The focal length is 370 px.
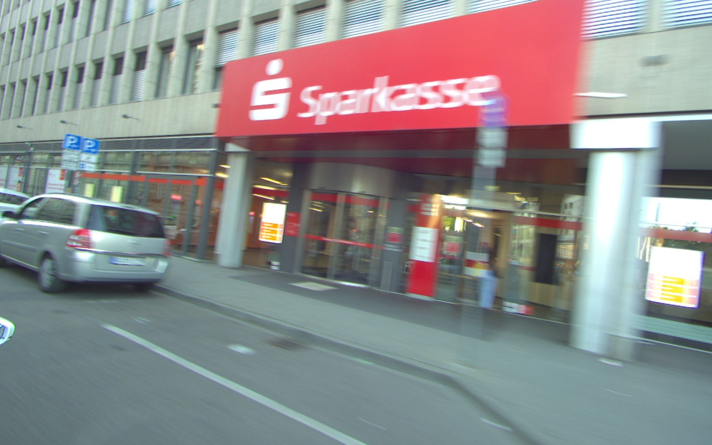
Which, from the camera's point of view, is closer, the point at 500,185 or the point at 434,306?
the point at 434,306

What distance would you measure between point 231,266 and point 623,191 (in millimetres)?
9760

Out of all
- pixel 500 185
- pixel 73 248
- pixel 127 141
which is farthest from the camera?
pixel 127 141

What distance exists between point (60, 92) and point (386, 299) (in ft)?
65.3

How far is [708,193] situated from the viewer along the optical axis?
27.8 ft

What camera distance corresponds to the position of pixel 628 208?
6185mm

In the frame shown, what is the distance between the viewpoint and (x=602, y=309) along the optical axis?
6234mm

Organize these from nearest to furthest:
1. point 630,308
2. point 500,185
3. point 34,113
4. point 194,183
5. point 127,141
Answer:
point 630,308 < point 500,185 < point 194,183 < point 127,141 < point 34,113

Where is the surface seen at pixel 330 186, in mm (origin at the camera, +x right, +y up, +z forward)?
(-768, 1292, 10611)

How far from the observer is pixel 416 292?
985cm

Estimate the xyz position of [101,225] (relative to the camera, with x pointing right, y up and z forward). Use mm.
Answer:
(-4344, 110, 6193)

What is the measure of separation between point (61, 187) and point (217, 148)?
414 inches

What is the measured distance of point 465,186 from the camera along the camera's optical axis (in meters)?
10.1

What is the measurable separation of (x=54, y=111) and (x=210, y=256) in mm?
13903

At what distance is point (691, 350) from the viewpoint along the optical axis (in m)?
7.58

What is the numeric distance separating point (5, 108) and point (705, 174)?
1270 inches

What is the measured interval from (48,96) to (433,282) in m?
20.9

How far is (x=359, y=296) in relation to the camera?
29.3 feet

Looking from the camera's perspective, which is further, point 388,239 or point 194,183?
point 194,183

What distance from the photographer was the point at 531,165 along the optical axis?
7.97 m

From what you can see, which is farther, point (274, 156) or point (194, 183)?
point (194, 183)

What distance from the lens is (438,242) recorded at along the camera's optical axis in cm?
980

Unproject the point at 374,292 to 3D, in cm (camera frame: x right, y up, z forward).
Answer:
(47, -157, 1006)
